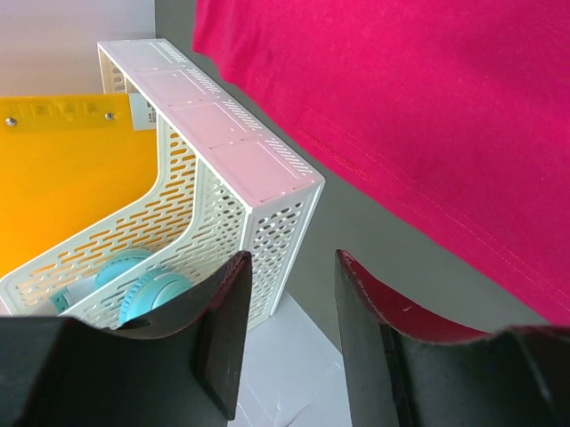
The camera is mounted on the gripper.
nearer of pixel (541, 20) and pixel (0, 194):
pixel (541, 20)
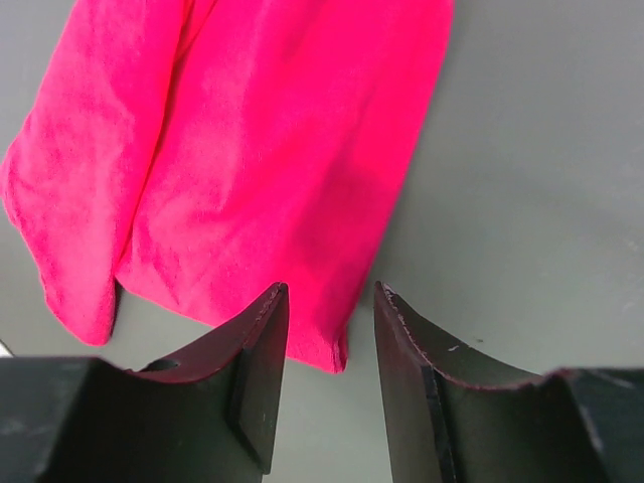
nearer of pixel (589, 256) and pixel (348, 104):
pixel (589, 256)
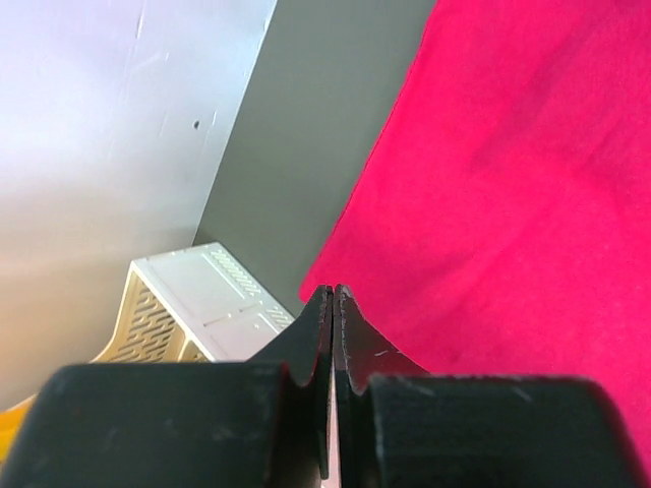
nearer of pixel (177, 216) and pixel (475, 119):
pixel (475, 119)
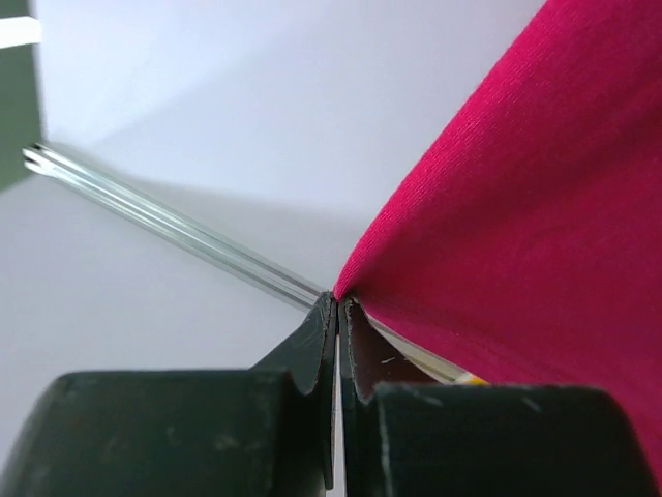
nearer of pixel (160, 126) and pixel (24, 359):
pixel (24, 359)
